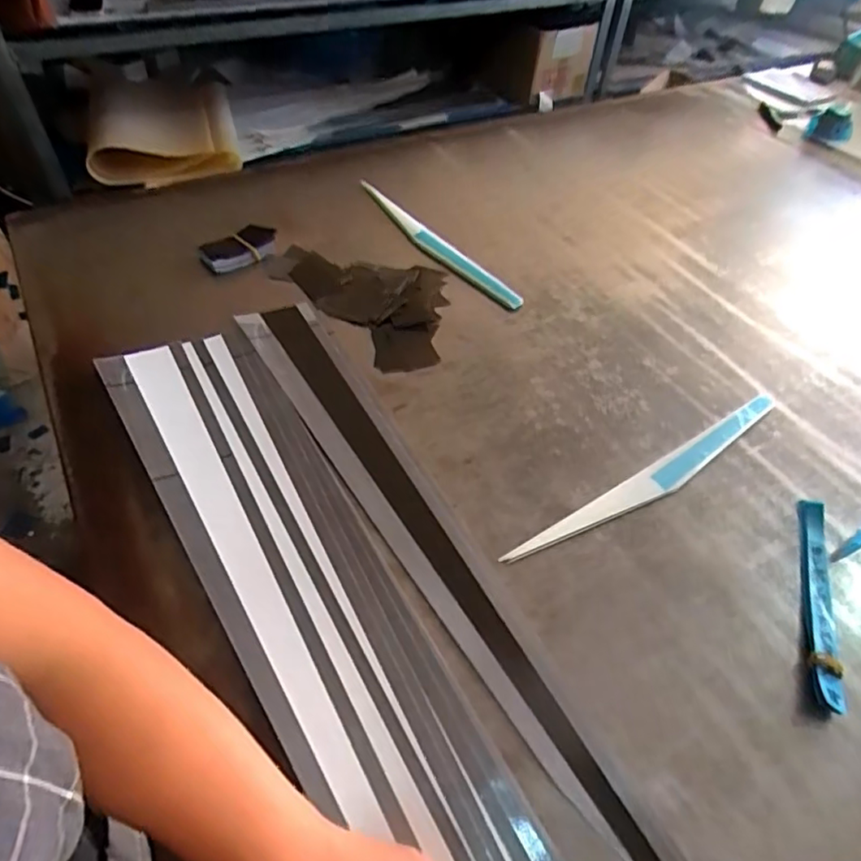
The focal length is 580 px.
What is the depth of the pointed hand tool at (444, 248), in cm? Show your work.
Edge pixels: (361, 187), (522, 307)
True size parallel to the image plane: about 29.0 cm
Size in the image = sqrt((522 - 361)^2 + (307 - 187)^2) = 201 px
Distance from the camera = focal length * true size / size in the image = 580 * 29.0 / 201 = 83.7 cm
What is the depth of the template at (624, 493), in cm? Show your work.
Edge pixels: (509, 563), (771, 398)
True size parallel to the image plane: about 33.0 cm
Size in the image = sqrt((771 - 509)^2 + (563 - 398)^2) = 310 px
Distance from the camera = focal length * true size / size in the image = 580 * 33.0 / 310 = 61.7 cm
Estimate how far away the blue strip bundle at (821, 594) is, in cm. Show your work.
Edge pixels: (804, 500), (829, 714)
True size parallel to the image plane: about 19.9 cm
Size in the image = sqrt((829 - 804)^2 + (714 - 500)^2) = 215 px
Distance from the camera = focal length * true size / size in the image = 580 * 19.9 / 215 = 53.7 cm
